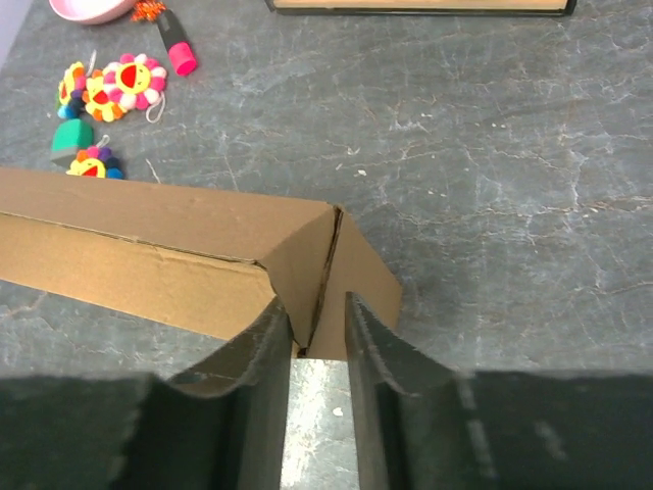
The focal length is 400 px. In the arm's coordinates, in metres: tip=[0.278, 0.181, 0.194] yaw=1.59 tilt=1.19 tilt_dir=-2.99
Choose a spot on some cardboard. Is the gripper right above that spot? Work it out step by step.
Cardboard: pixel (248, 249)
Going straight down, the gripper lands at: (320, 302)
Gap right in the picture ≈ -0.014 m
Gap up in the picture ≈ 0.012 m
Picture right, in the arm's axes = (cos(yaw), sin(yaw)) = (cos(1.59), sin(1.59)) = (-0.019, 1.000)
Picture up, in the arm's axes = (-sin(yaw), cos(yaw)) = (-1.000, -0.019)
Move = gap right × picture right + gap up × picture up = -0.014 × (-0.019, 1.000) + 0.012 × (-1.000, -0.019) = (-0.012, -0.014) m
New position = tip + move = (0.278, 0.181) + (-0.012, -0.014) = (0.266, 0.167) m
Length of the move = √((-0.012)² + (-0.014)²) = 0.018 m
Lined up (within 0.02 m)? 0.018 < 0.02, so yes
